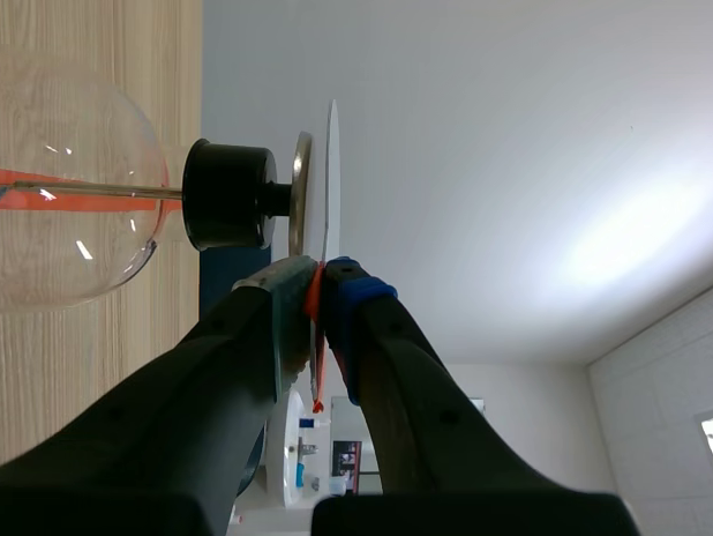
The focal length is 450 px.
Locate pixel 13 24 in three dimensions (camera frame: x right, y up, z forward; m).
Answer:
(-0.172, 0.122, 0.225)

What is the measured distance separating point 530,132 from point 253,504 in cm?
206.3

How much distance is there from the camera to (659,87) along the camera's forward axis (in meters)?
1.08

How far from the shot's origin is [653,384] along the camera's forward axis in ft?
7.20

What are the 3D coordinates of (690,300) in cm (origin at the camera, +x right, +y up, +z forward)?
(150.3, -14.8, 198.2)

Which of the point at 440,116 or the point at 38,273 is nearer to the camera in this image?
the point at 38,273

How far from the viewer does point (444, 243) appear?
1.68m

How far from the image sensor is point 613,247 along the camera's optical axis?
1664 mm

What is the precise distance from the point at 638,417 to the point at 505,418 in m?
0.67

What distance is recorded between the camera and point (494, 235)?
162.9 centimetres

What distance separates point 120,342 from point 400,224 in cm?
130.4

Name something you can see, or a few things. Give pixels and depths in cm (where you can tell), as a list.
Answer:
- black stopper (227, 196): 14.6 cm
- metal cap plate (299, 196): 14.9 cm
- disc (332, 184)

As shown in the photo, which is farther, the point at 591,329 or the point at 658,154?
the point at 591,329

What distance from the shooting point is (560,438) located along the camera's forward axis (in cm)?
251.7

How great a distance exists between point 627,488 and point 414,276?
166.8 cm

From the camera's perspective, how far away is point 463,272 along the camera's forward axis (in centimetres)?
184.6

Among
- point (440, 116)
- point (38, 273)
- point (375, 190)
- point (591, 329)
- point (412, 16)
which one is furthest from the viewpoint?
point (591, 329)

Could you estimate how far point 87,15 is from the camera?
0.944ft
